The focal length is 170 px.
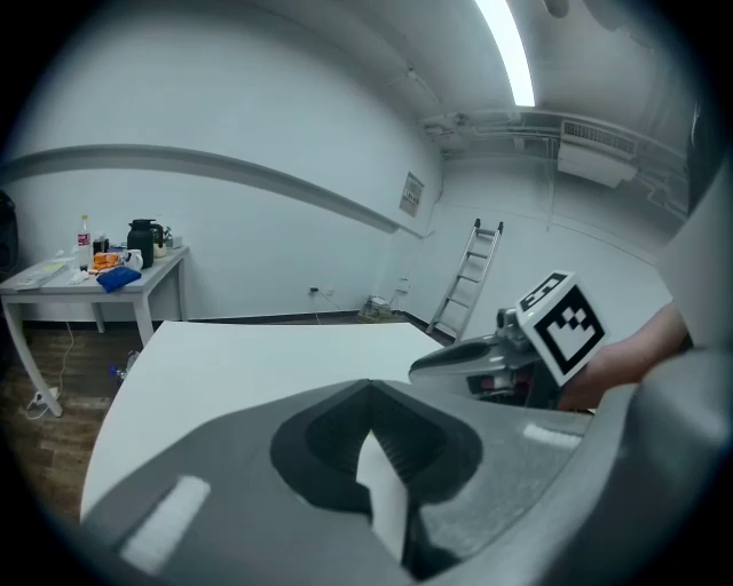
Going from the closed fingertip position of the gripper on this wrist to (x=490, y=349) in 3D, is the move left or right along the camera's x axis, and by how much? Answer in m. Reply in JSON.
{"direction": "right", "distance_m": 0.122}

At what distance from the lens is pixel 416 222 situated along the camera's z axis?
2.336 m

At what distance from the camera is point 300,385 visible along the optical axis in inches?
11.39

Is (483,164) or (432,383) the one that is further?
(483,164)

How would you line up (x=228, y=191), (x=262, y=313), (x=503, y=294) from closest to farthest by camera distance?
(x=228, y=191) → (x=262, y=313) → (x=503, y=294)

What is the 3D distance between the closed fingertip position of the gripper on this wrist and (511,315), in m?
0.151

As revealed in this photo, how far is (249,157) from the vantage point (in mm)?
980

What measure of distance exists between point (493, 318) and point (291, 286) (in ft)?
7.868

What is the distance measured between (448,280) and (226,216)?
2.639 meters

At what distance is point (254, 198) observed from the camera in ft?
3.967

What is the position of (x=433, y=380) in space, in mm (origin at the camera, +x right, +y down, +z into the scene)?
(66, 90, 158)

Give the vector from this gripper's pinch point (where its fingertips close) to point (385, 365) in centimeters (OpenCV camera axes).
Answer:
(3.6, 13.3, 30.7)

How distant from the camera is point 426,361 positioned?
209mm

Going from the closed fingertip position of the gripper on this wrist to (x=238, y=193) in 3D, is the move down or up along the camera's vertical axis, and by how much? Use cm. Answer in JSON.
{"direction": "up", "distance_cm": 86.4}

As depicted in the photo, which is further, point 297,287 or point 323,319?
point 323,319

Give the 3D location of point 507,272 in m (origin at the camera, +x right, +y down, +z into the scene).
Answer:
(1.712, -0.238, 1.771)

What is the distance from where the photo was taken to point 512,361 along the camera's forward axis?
12.1 centimetres

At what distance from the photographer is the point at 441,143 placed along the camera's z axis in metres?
1.995

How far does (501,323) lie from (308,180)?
5.605 feet

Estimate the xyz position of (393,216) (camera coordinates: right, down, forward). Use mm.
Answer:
(321, -953, 2062)

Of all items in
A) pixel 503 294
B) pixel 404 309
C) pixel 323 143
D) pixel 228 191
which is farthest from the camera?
pixel 404 309

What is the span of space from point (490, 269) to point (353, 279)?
5.802 ft

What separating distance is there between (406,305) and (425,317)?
0.399 metres

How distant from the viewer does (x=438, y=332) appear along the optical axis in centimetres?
244.9

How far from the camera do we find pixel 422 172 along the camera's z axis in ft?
6.787

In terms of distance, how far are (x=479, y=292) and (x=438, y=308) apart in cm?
61.5
